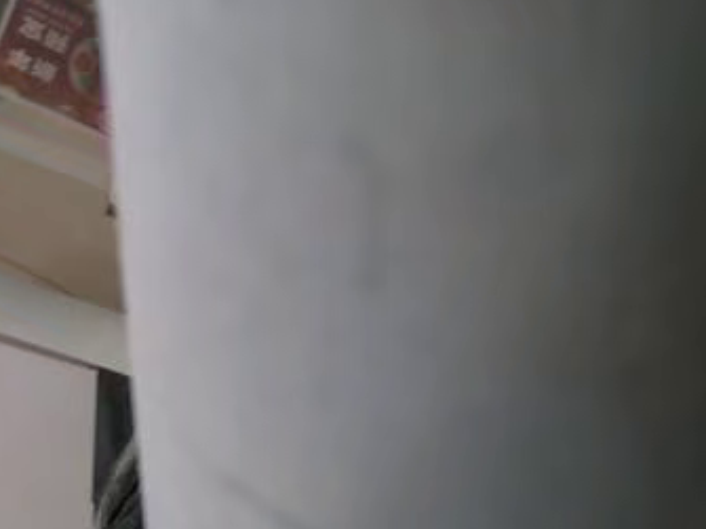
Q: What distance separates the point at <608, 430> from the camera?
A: Along the camera's viewing axis, the point at <608, 430> is 1.8 inches out.
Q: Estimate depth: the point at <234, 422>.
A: In this image, the depth of the point at <234, 422> is roughly 2.1 inches.
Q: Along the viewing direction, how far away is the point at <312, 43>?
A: The picture puts the point at <312, 43> at a depth of 1.8 inches.
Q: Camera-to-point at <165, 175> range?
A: Relative to the camera, the point at <165, 175> sits at a depth of 2.1 inches.
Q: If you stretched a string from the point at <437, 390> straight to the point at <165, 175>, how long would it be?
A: The estimated distance from the point at <165, 175> to the point at <437, 390> is 0.8 inches.
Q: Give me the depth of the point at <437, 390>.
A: The scene depth at the point at <437, 390> is 1.8 inches.
